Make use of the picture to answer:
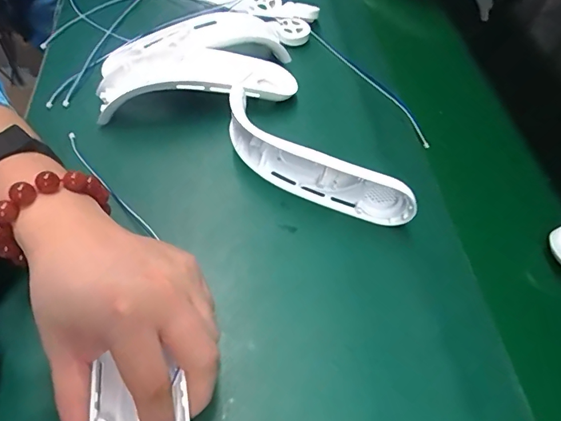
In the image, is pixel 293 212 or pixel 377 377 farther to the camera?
pixel 293 212

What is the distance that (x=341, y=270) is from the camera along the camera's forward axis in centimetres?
35.2

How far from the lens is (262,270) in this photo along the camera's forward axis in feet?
1.185

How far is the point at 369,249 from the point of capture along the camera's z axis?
35.9 cm

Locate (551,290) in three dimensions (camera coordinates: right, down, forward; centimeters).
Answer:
(24.3, 7.1, 37.7)

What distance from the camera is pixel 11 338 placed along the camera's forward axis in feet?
0.943

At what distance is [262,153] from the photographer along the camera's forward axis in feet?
1.256

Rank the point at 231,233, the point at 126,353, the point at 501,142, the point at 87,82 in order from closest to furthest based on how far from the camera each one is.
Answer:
1. the point at 126,353
2. the point at 231,233
3. the point at 87,82
4. the point at 501,142

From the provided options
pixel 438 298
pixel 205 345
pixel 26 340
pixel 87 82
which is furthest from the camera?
pixel 87 82

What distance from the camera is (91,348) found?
0.733 feet

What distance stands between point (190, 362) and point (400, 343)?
0.166 m

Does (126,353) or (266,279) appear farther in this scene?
(266,279)

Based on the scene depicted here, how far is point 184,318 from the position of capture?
0.780 feet

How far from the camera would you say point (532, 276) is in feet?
1.264

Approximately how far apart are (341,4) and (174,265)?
0.493 meters

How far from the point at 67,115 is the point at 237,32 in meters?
0.199

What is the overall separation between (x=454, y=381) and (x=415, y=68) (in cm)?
46.4

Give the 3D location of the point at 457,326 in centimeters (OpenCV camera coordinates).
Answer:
(13.4, 8.8, 32.1)

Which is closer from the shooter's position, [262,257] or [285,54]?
[262,257]

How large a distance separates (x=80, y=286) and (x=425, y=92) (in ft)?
1.729

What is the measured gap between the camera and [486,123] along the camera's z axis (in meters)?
0.553

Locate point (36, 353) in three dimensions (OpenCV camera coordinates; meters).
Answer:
(-0.165, 0.097, 0.289)

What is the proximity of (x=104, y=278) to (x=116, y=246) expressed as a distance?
26mm
